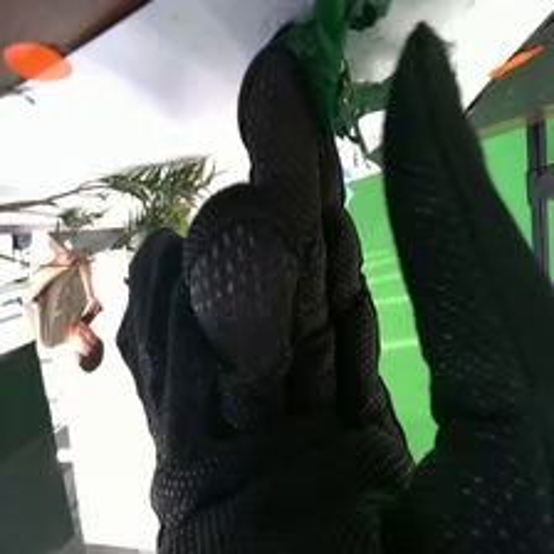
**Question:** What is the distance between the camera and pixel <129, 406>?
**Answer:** 2.84 m

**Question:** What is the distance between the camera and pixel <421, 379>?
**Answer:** 1.32 m

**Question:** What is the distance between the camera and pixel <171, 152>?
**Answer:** 0.15 m

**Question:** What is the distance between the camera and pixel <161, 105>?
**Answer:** 0.11 m

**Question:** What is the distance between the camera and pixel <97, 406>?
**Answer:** 2.89 m

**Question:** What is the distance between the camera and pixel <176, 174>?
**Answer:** 0.16 m

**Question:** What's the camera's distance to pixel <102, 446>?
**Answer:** 2.91 m

